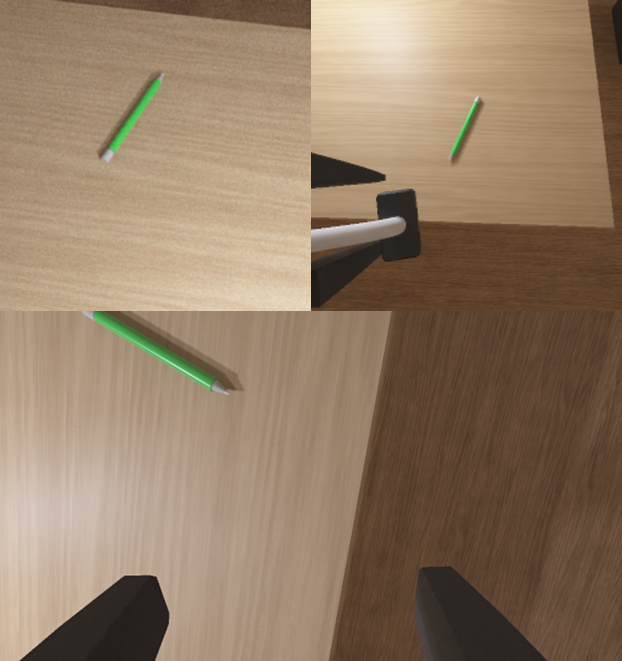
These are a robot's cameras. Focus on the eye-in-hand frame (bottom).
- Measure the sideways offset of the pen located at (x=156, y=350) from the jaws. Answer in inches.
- Left 4.7 inches
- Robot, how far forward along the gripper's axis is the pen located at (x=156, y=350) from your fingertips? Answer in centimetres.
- About 22.1 centimetres
